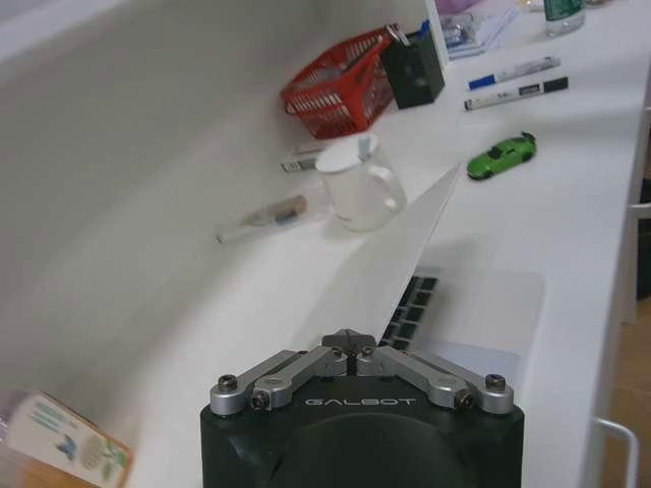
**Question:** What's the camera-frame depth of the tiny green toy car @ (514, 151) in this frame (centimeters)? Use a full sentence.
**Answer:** From the viewpoint of this photo, the tiny green toy car @ (514, 151) is 47.3 cm away.

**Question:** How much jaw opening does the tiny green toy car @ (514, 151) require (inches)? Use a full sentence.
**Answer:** The breadth of the tiny green toy car @ (514, 151) is about 1.4 in.

